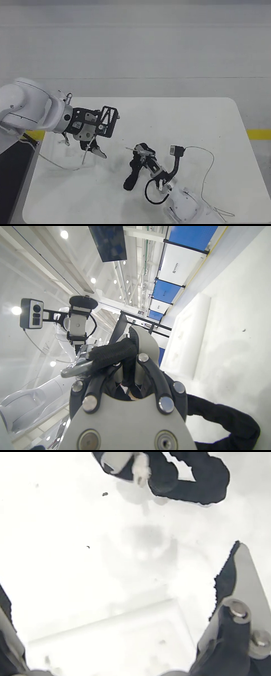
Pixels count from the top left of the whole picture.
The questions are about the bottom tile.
Prompt: What is the distance between the camera and pixel (x=247, y=521)? In inches, please. Return JSON.
Response: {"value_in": 15}

Prompt: Which sits in front relative to the camera, pixel (x=259, y=469) or pixel (x=53, y=612)? Return JSON.
Response: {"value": "pixel (x=259, y=469)"}

Prompt: What's the depth to pixel (x=80, y=661)? In inches, please. Return JSON.
Response: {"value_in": 16}

Prompt: quick q: pixel (x=17, y=500) under 20 inches from the cam? Return JSON.
Response: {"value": true}

Prompt: Need depth of pixel (x=47, y=621) from the camera. In inches, please. Return JSON.
Response: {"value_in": 18}

